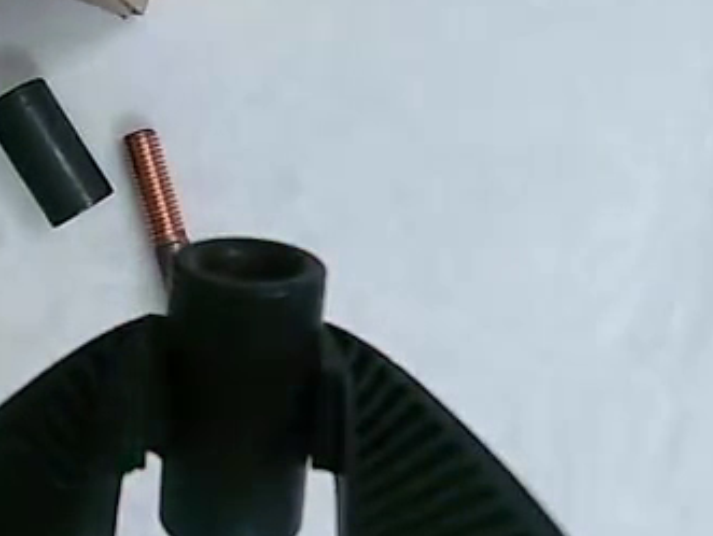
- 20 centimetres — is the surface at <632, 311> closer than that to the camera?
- no
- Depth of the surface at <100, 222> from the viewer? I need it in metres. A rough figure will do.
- Around 0.25 metres.
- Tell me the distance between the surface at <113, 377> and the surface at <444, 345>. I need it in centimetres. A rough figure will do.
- That's roughly 15 centimetres.
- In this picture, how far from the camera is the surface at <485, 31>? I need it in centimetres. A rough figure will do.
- 25 centimetres or so.
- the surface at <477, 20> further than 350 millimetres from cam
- no
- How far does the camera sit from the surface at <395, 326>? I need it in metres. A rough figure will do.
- It's 0.26 metres away.
